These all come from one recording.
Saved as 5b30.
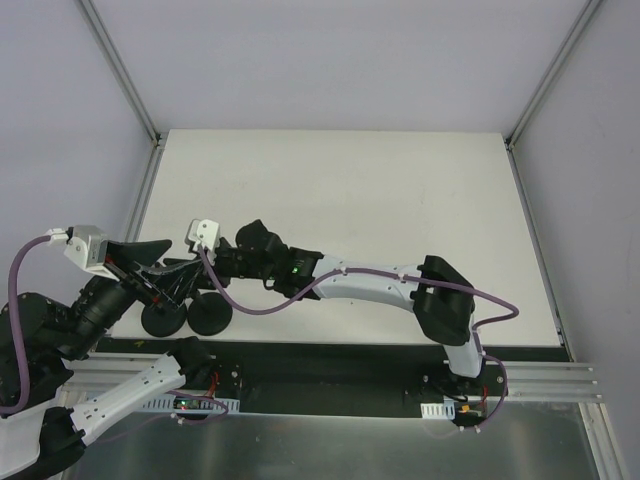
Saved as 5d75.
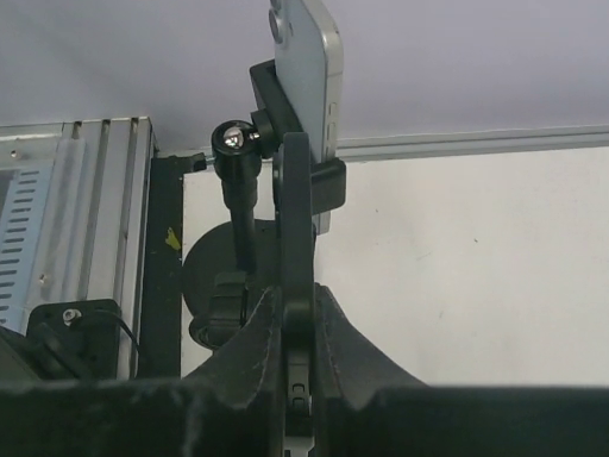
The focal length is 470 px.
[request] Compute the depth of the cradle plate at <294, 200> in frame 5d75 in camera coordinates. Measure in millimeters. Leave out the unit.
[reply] 122
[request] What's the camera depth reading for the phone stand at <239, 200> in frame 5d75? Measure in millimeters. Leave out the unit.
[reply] 284
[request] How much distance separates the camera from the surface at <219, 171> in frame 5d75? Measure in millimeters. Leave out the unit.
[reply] 262
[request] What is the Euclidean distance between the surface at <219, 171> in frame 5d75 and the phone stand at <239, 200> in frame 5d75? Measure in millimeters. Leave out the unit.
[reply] 27
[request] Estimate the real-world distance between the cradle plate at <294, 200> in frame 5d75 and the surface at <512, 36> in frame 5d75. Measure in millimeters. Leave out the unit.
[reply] 448
